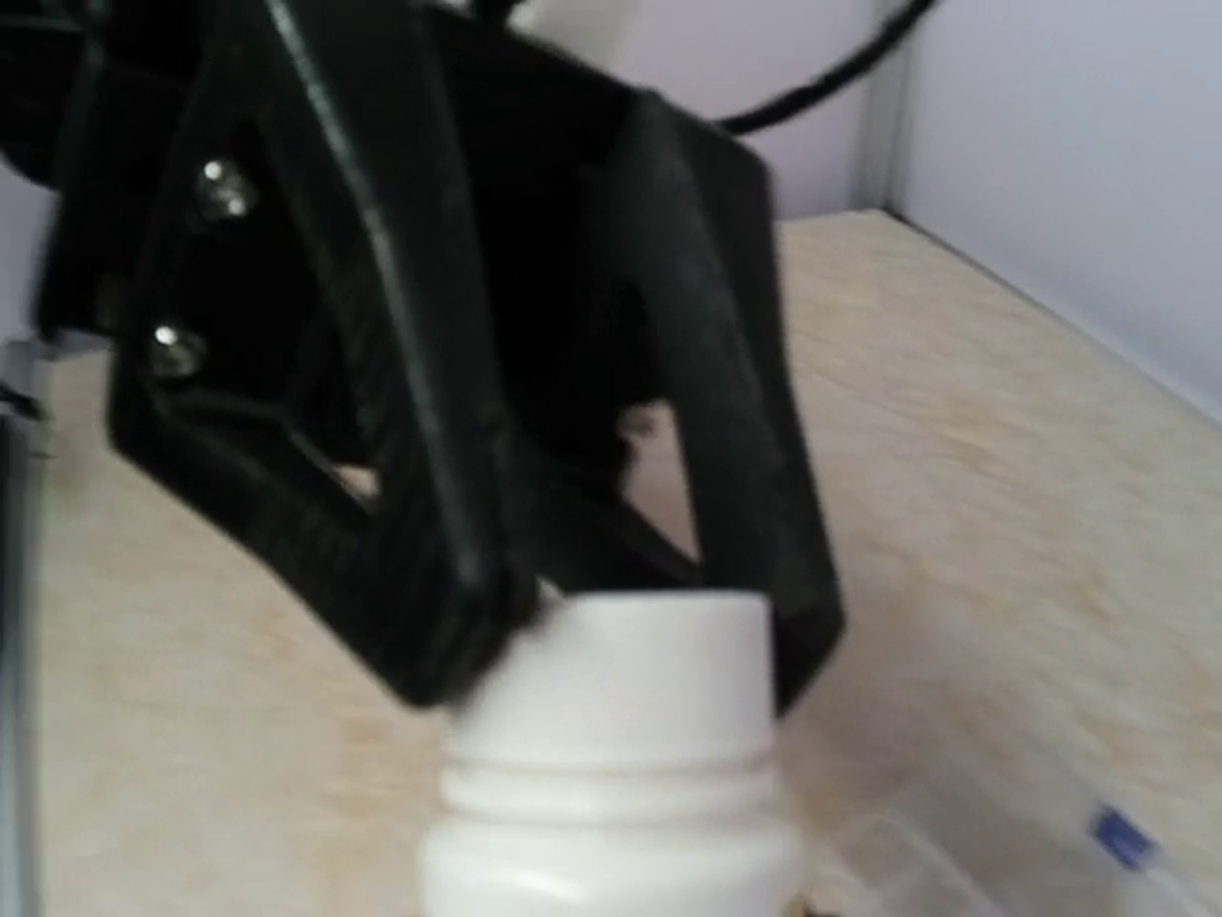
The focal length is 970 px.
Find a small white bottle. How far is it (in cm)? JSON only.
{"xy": [608, 782], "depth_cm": 6.9}
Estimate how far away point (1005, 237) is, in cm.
78.5
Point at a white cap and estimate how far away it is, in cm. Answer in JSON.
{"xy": [634, 679], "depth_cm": 7.0}
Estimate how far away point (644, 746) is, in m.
0.069
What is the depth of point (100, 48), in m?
0.112
